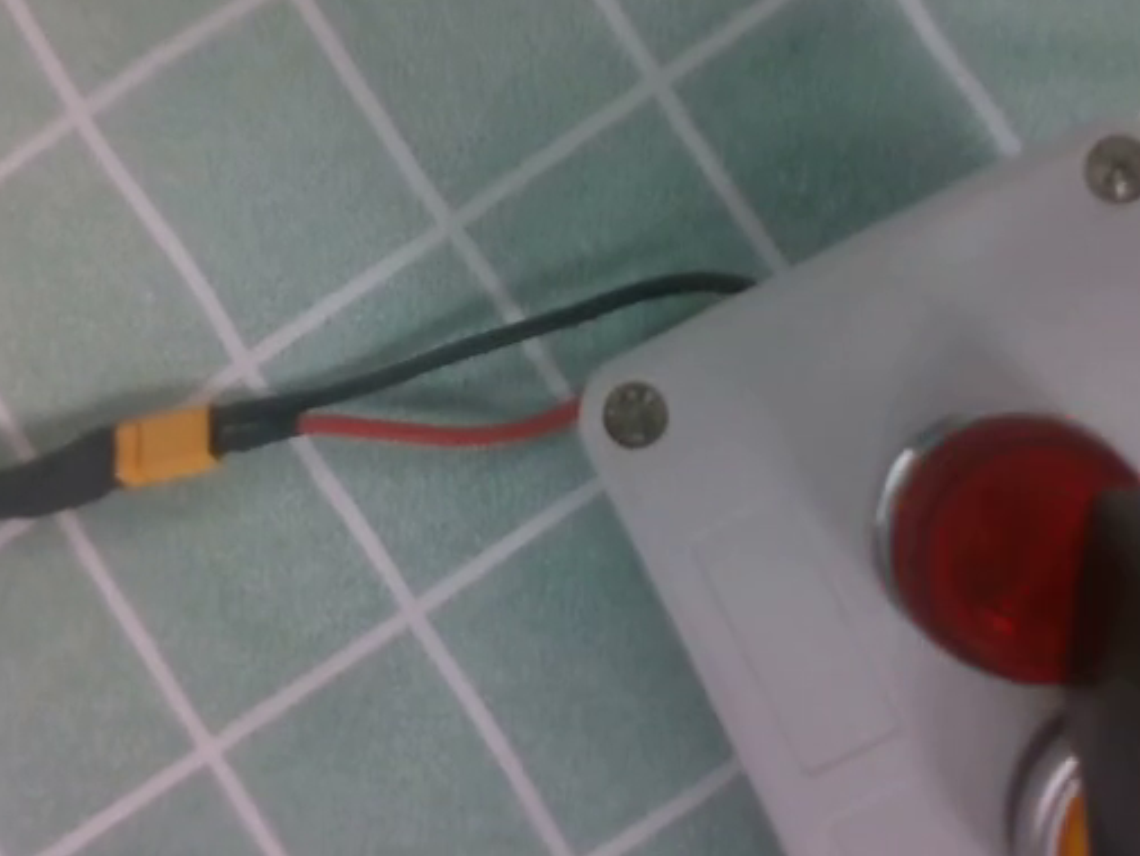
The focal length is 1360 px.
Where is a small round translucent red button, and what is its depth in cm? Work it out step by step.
Location: (1005, 544)
Endpoints: (949, 651), (1040, 416)
Apparent size = sqrt((1040 - 949)^2 + (651 - 416)^2) = 252 px
Actual size: about 2.5 cm
Depth = focal length * actual size / apparent size = 1360 * 2.5 / 252 = 13.5 cm
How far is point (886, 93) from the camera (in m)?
0.217
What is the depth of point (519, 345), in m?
0.221
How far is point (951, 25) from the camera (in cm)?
21.6
